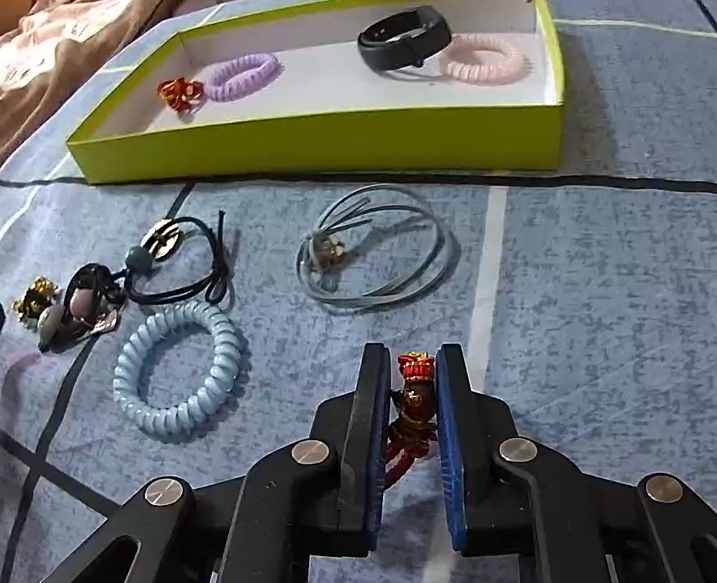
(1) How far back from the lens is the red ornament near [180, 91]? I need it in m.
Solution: about 0.278 m
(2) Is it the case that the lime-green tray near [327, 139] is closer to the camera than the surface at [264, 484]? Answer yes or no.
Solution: no
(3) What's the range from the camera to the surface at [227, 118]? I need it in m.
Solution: about 0.264 m
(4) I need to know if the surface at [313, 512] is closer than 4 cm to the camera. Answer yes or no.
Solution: no
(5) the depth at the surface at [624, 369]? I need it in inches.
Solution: about 5.0 in
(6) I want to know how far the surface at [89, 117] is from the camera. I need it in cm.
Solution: about 25.6 cm
